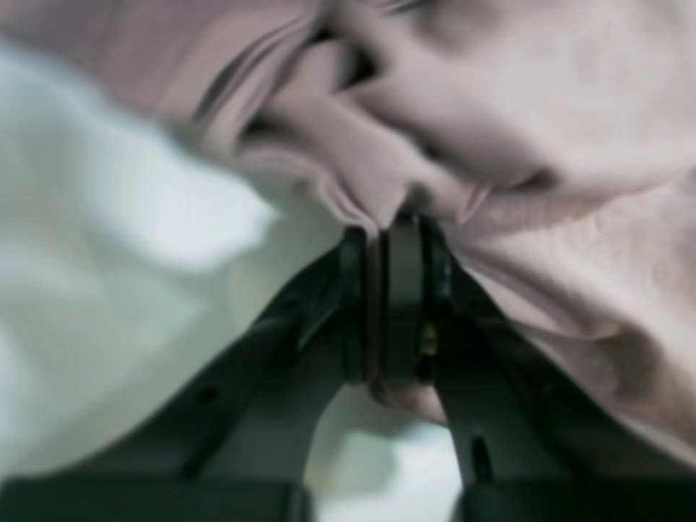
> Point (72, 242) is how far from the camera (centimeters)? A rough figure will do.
10 cm.
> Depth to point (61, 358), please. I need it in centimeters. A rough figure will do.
10 cm.
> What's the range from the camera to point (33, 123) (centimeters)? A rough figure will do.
10 cm.
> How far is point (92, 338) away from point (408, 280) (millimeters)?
75 mm.
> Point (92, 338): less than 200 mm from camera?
Yes.
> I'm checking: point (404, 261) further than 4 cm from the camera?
Yes.
